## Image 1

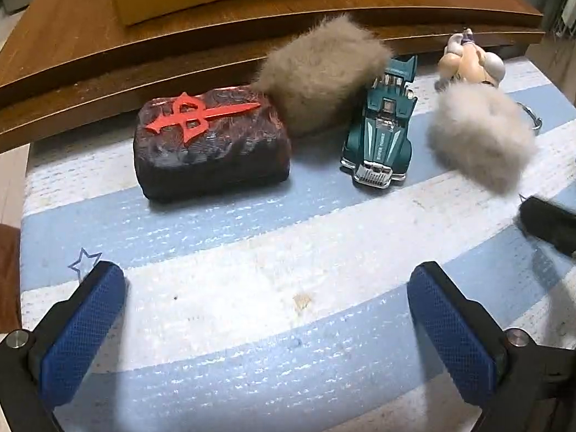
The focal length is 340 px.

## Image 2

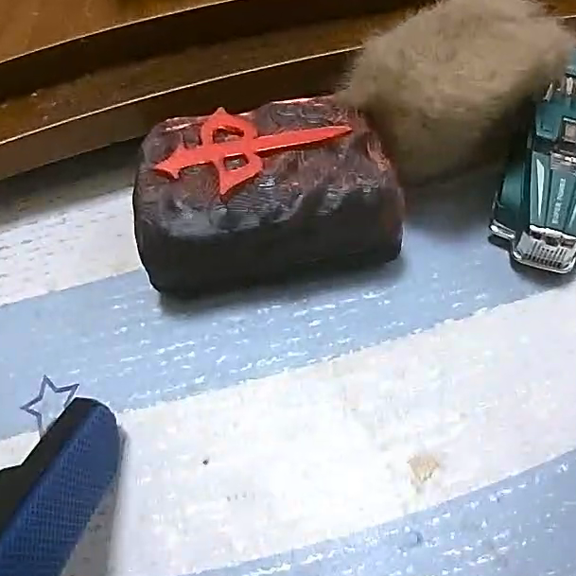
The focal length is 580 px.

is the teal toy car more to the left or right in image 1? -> Right
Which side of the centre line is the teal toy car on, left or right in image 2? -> Right
